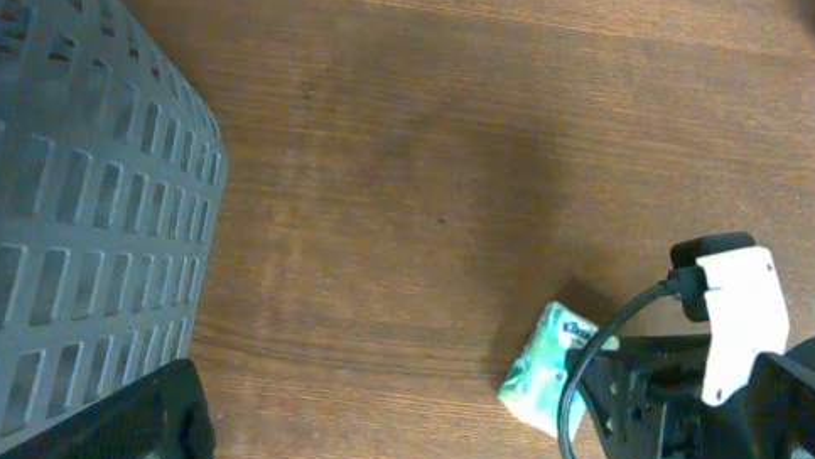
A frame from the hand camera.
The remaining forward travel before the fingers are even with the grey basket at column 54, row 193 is 0.108 meters.
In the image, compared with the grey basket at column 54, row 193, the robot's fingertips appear lower.
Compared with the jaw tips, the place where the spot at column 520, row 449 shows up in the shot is lower.
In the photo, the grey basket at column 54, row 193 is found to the left of the gripper.
